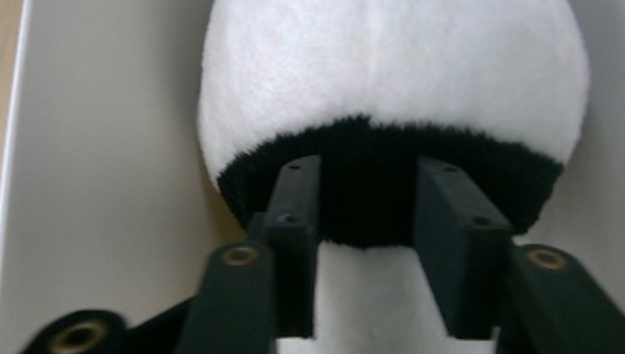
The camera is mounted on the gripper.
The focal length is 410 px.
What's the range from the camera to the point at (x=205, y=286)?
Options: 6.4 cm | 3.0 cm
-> 6.4 cm
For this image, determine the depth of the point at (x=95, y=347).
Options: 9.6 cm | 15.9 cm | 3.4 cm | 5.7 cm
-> 5.7 cm
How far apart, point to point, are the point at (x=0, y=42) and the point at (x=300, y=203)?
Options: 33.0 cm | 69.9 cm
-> 33.0 cm
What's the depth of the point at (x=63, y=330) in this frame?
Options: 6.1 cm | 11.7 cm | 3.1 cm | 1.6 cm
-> 6.1 cm
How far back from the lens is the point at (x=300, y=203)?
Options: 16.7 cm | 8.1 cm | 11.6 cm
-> 8.1 cm
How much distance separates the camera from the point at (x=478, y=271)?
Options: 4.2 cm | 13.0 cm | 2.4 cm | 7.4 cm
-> 7.4 cm
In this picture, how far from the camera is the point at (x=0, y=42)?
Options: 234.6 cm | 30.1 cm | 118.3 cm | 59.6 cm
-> 30.1 cm
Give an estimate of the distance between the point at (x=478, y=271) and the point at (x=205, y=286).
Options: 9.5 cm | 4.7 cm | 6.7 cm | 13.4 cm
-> 4.7 cm
